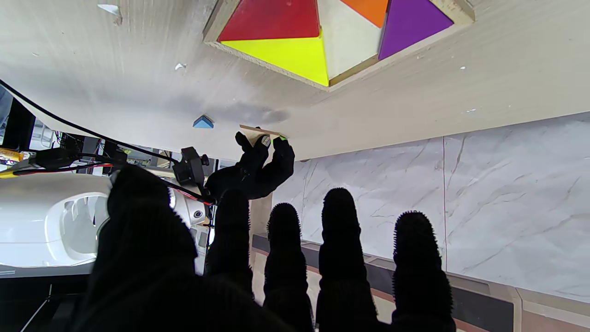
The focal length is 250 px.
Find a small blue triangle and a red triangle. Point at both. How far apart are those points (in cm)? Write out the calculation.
Small blue triangle: pixel (203, 122), depth ≈ 50.8 cm
Red triangle: pixel (265, 19), depth ≈ 19.7 cm
Difference in the image plane ≈ 15.3 cm
Depth difference = 50.8 − 19.7 = 31.1 cm
Distance = √(difference in the image plane² + depth difference²) = √(15.3² + 31.1²) = 34.7 cm
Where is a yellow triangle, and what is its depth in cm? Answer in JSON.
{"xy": [296, 54], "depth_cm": 24.2}
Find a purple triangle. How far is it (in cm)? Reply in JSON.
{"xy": [416, 20], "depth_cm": 18.6}
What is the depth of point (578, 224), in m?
0.37
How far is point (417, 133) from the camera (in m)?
0.47
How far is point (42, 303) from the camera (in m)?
4.36
